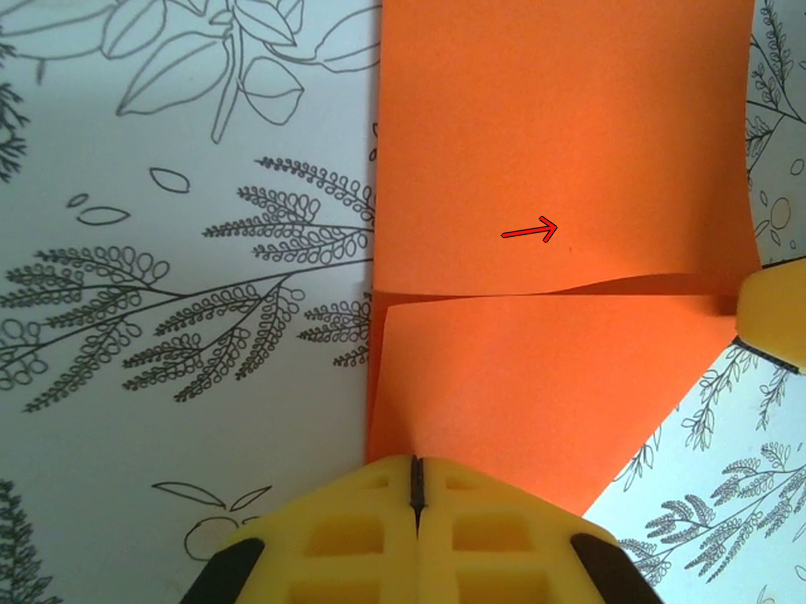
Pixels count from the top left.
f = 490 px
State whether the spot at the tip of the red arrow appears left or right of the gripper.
Right, that's it.
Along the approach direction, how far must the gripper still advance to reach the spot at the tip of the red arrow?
Something like 1.0 inches.
